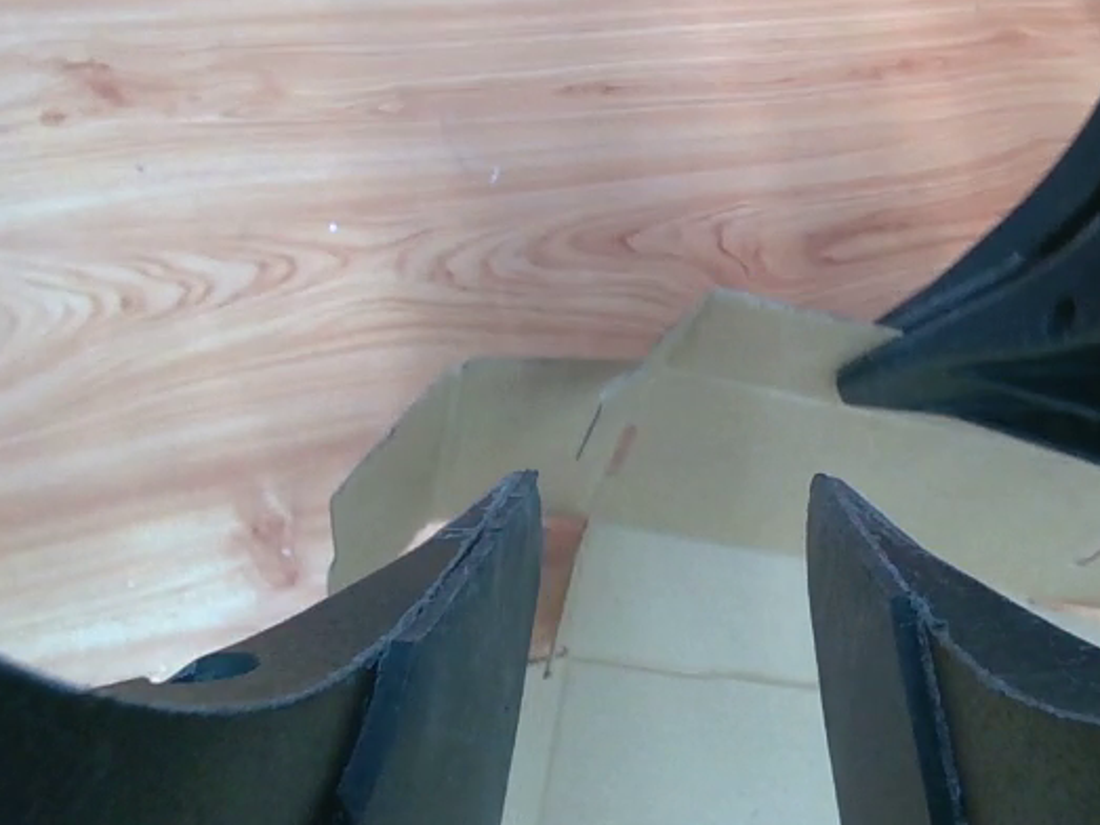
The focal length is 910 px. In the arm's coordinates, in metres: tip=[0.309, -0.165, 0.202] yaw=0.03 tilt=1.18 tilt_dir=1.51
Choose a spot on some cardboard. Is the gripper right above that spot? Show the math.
Cardboard: at (667, 775)
Going straight down, the gripper lands at: (552, 572)
Offset right in the image ≈ 0.045 m
Offset up in the image ≈ -0.070 m
Image right, in the arm's axes = (cos(yaw), sin(yaw)) = (cos(0.03), sin(0.03)) = (1.000, 0.030)
Image up, in the arm's axes = (-sin(yaw), cos(yaw)) = (-0.030, 1.000)
Move = offset right · image right + offset up · image up = 0.045 · (1.000, 0.030) + (-0.070) · (-0.030, 1.000) = (0.047, -0.069) m
Goal = tip + move = (0.309, -0.165) + (0.047, -0.069) = (0.356, -0.234) m
Distance to move = √(0.047² + (-0.069)²) = 0.083 m
Lined up (within 0.02 m)? 0.083 ≥ 0.02, so no
